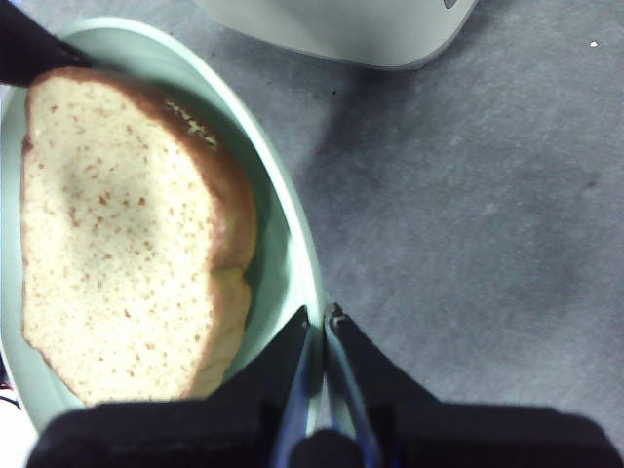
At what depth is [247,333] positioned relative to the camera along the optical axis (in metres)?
0.17

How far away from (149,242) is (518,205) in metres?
0.21

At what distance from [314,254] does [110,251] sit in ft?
0.30

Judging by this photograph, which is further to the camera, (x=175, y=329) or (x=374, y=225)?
(x=374, y=225)

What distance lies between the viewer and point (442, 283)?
0.914 feet

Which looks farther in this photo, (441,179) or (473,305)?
(441,179)

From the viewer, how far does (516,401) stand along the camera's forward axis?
0.25m

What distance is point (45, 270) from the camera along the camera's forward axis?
0.19 meters

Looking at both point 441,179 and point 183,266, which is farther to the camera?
point 441,179

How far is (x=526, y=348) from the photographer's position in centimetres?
25.2

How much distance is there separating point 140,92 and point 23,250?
9.9cm

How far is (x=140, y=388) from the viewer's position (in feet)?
0.55

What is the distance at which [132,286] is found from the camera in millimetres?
163

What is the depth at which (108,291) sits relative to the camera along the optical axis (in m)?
0.17

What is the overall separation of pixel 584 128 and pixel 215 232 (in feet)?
0.77

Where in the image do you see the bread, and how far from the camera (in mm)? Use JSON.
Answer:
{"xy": [122, 234], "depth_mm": 161}

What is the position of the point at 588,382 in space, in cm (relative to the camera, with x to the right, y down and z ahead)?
(14.4, 8.0, 23.6)

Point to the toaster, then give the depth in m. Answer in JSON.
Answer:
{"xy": [341, 24], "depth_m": 0.270}

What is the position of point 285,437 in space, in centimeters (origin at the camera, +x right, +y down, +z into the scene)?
(-0.6, 3.7, 7.9)
